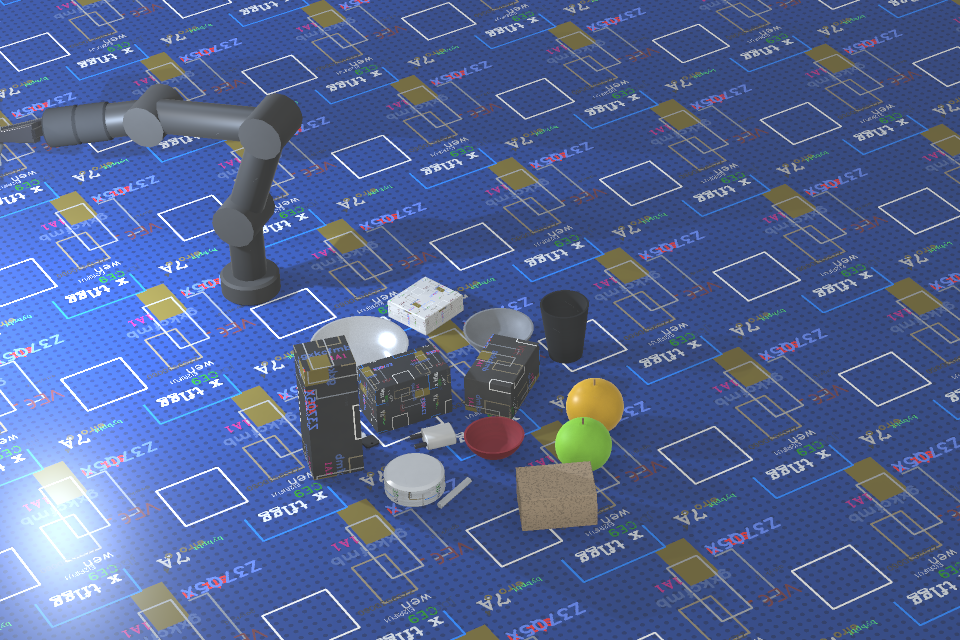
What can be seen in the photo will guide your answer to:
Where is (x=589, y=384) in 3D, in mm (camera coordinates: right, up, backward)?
(155, -92, -4211)

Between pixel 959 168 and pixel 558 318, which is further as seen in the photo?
pixel 959 168

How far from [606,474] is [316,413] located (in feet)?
1.367

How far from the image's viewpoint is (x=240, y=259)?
4.504m

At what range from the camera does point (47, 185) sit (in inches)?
190.22

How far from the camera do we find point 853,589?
3.946 meters

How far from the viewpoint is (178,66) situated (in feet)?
16.815

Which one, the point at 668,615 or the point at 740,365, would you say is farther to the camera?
the point at 740,365

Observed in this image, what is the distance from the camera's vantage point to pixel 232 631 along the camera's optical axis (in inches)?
154.54

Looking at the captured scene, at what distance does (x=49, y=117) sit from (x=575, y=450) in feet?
3.357

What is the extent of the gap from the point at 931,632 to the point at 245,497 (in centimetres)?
97.3

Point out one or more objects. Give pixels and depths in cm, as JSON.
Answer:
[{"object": "bowl", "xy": [494, 437], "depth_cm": 423.4}]

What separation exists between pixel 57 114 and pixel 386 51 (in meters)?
0.781

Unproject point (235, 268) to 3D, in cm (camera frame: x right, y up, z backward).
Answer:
(-37.2, 7.8, -452.1)

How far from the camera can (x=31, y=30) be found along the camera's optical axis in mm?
5247

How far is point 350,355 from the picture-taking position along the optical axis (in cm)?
409.5

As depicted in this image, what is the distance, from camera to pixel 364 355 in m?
4.410

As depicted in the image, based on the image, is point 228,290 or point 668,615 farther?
point 228,290
